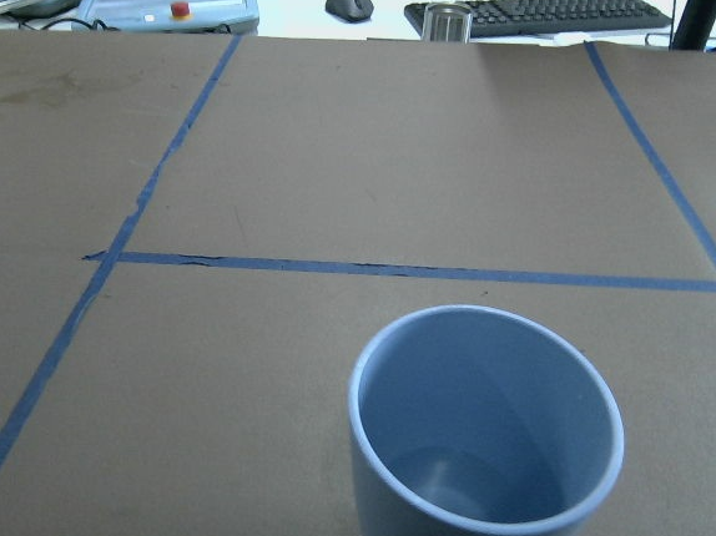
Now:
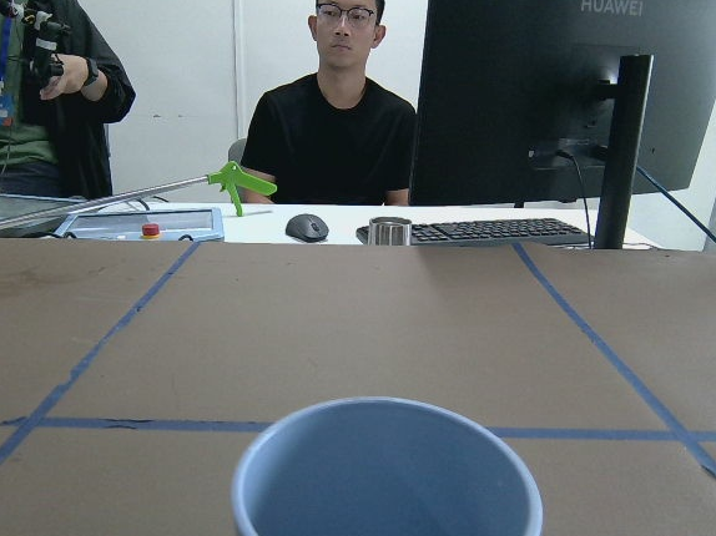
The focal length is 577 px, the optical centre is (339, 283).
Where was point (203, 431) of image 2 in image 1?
[273, 270]
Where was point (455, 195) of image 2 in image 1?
out of view
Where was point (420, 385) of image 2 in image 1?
[479, 224]
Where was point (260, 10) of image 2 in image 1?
out of view
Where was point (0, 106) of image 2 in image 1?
out of view
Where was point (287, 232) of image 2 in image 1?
[327, 8]
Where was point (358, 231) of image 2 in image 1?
[407, 8]
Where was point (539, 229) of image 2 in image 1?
[612, 9]
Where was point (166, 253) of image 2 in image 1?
[206, 52]
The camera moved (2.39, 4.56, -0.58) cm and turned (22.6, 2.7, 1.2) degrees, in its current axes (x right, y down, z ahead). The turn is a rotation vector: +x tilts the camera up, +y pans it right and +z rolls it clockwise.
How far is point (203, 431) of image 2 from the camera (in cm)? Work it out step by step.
Same point in image 1: (273, 270)
Lens distortion: small
Corrected for the turn = (273, 270) rotated by (-22.6, -2.7, -1.2) degrees = (241, 511)
Parallax in y = 511 - 431 = 80 px
Pixels from centre = 511 - 283 = 228 px
Depth = (focal length * move down - pixels from centre * move ahead) / parallax = (577 * 4.56 - 228 * (-0.58)) / 80 = (2631.12 - (-132.24)) / 80 = 2763.36 / 80 = 34.5 cm
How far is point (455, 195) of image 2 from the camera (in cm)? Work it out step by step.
Same point in image 1: out of view, so can't triangulate
Depth: about 80.2 cm
